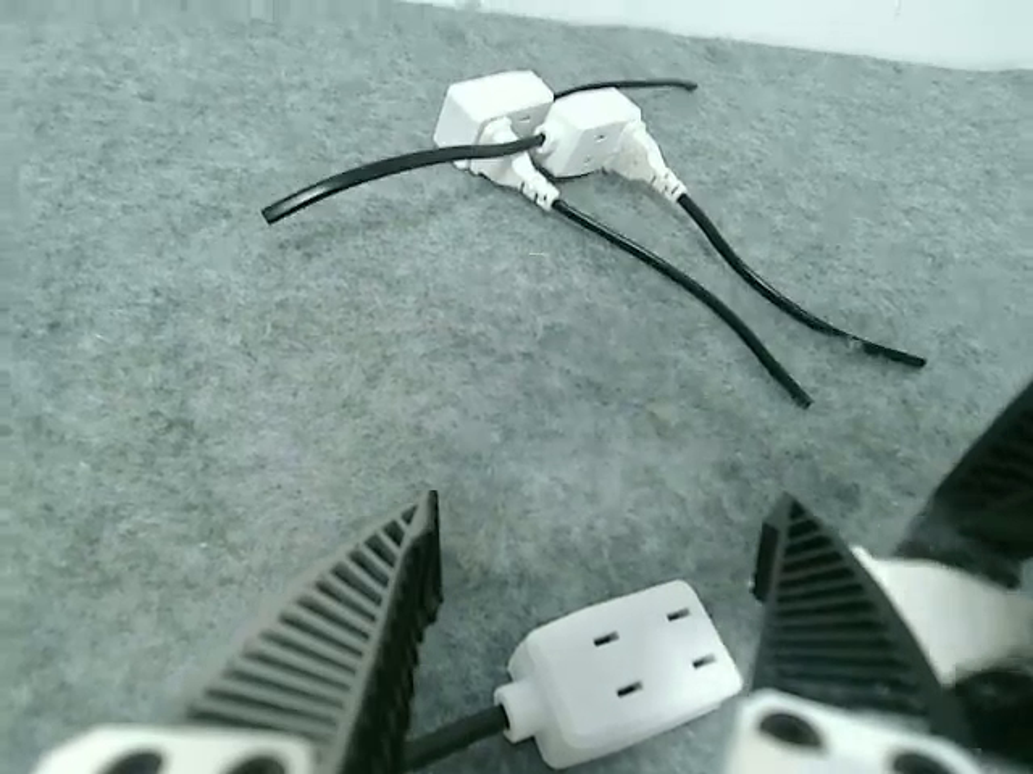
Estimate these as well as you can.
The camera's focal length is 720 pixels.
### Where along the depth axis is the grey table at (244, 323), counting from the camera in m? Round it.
0.23

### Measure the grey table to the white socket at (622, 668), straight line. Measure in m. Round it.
0.15

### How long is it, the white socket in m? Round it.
0.06

